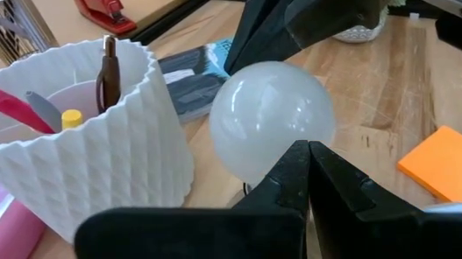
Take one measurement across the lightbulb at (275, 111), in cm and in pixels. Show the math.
Real size ≈ 5.5 cm
Edges: (214, 147), (321, 85)
Size in the image = √((321 − 214)² + (147 − 85)²) = 124 px
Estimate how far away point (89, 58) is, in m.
0.23
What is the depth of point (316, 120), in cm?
12.1
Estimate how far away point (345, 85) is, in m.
0.36
